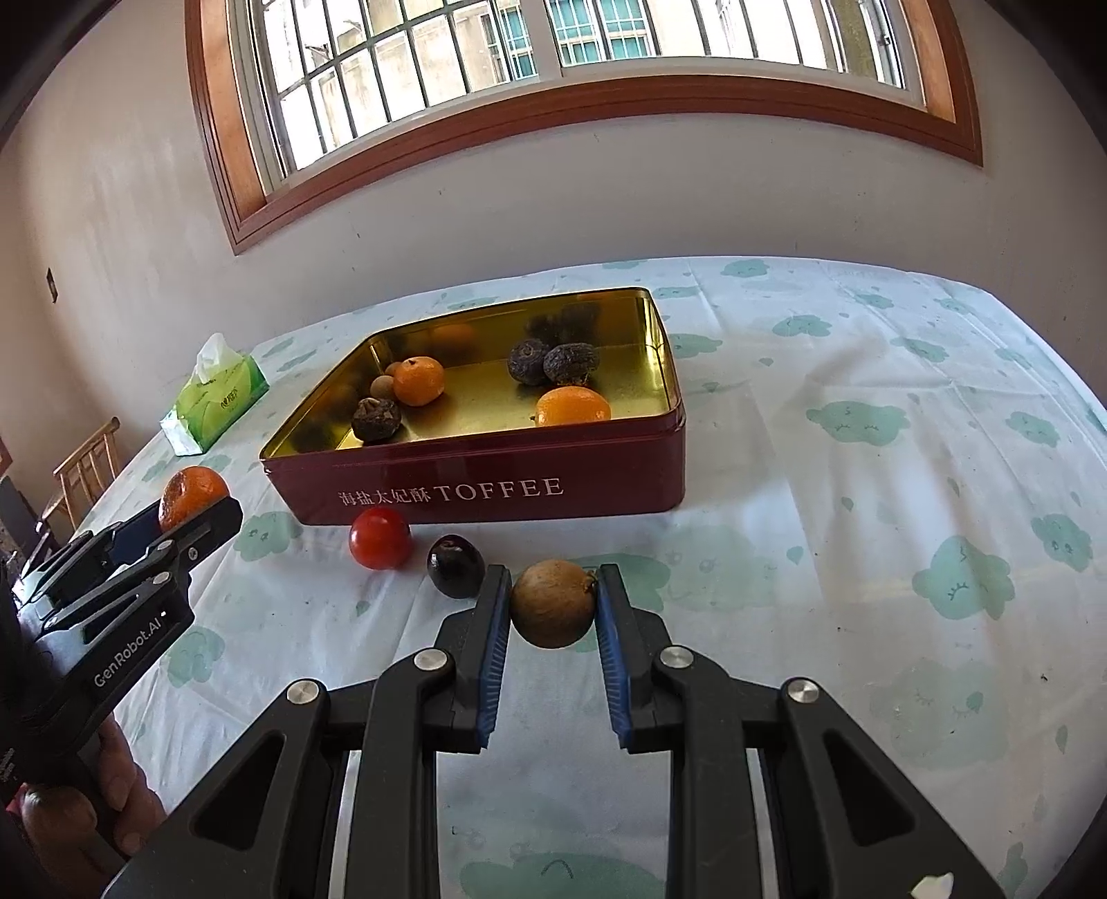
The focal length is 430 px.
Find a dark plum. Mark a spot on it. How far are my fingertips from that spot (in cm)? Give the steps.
Where the fingertips would meet: at (555, 588), depth ≈ 12.9 cm
Dark plum: at (455, 565), depth ≈ 17.0 cm
Forward = object depth - fingertip depth = 17.0 - 12.9 = 4.1 cm
Right of the fingertips ≈ -4.1 cm
Down from the fingertips ≈ 0.2 cm
Total distance = sqrt(forward^2 + right^2 + down^2) = sqrt(4.1^2 + (-4.1)^2 + 0.2^2) = 5.8 cm
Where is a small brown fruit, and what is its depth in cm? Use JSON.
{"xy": [553, 603], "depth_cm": 11.0}
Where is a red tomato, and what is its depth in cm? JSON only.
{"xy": [378, 539], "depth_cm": 18.6}
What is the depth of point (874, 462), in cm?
18.4
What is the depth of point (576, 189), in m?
0.562
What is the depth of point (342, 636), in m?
0.171
